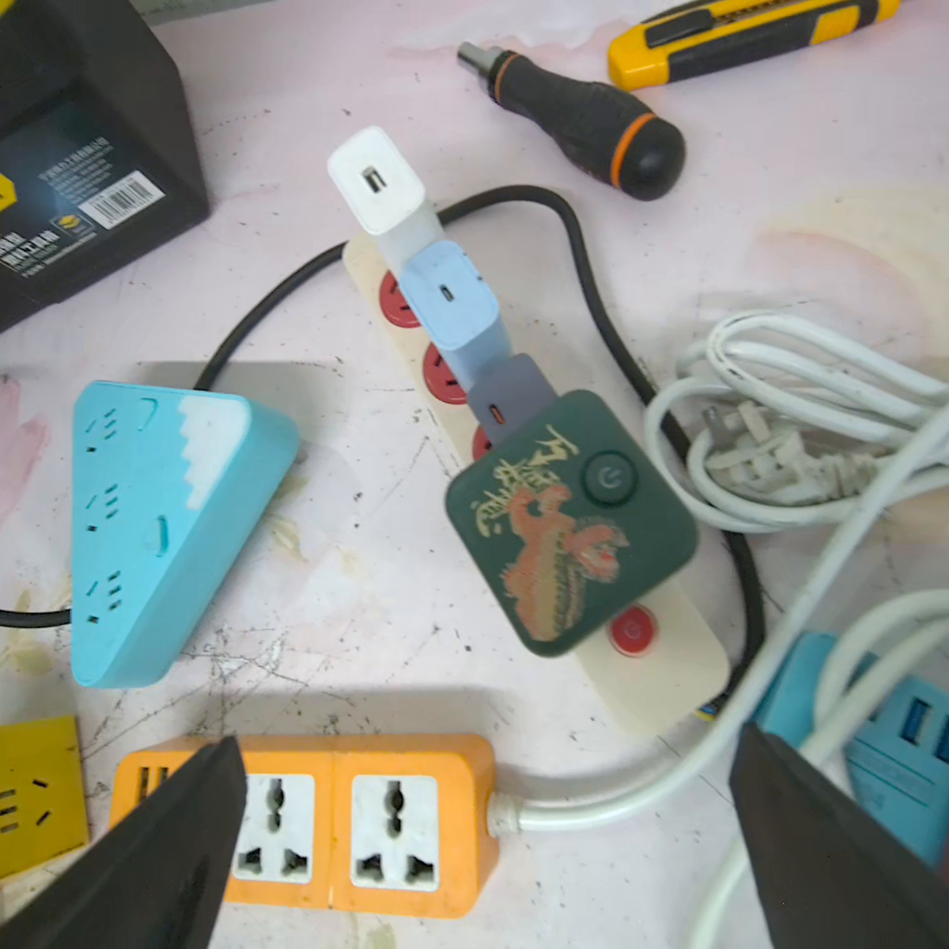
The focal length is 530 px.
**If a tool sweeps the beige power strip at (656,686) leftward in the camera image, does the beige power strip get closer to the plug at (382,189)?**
Yes.

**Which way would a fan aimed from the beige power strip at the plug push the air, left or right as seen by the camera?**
Left.

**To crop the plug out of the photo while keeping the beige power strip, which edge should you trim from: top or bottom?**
Top.

